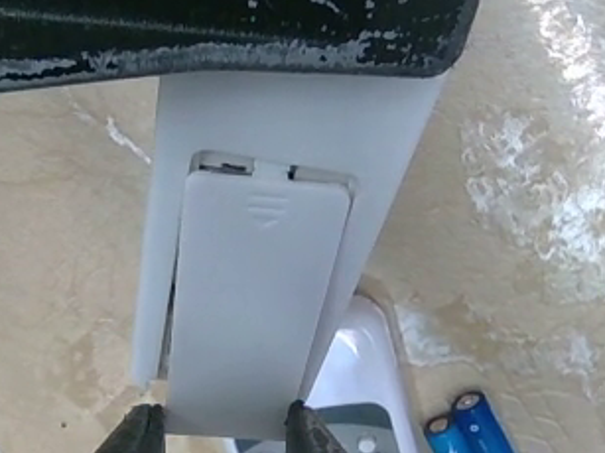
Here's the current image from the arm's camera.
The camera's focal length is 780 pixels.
Input: depth of the surface at 408,180
Report lengths in cm. Leave out the unit.
Output: 20.7
Input: Which is farther away in this picture, the surface at 412,12 or the surface at 503,357?
Output: surface at 503,357
Input: Quick check: how far is the surface at 412,12 from the surface at 408,180 in cm? Leave out the unit.
Output: 12.2
Input: From this vantage point, how far off is the surface at 363,436 in cm? Leave out the unit.
Output: 21.1
Input: For this photo, is the surface at 38,170 or the surface at 201,353 closer to the camera?
Output: surface at 201,353
